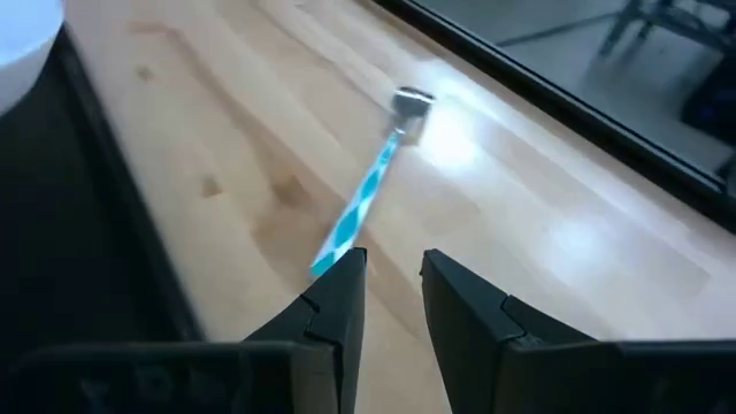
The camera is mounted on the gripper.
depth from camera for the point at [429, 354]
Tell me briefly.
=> It's 17.3 centimeters away.
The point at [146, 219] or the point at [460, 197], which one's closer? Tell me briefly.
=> That would be the point at [146, 219].
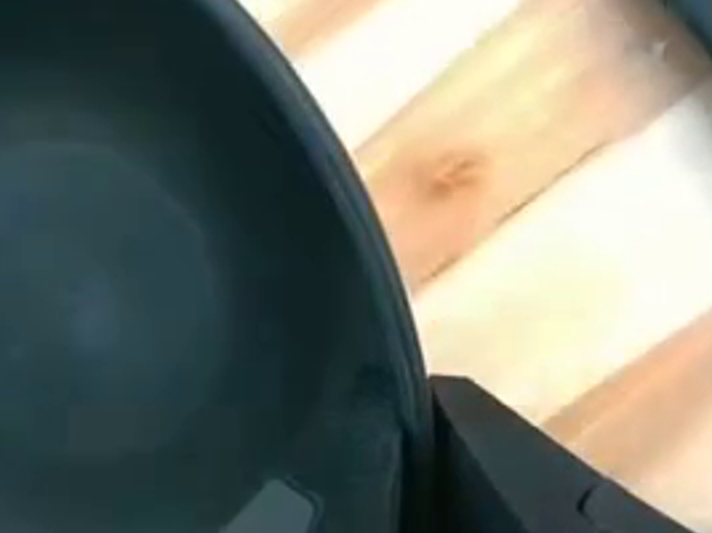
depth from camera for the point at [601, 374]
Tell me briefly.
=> It's 23.5 centimeters away.
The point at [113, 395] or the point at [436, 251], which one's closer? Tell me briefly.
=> That would be the point at [113, 395].
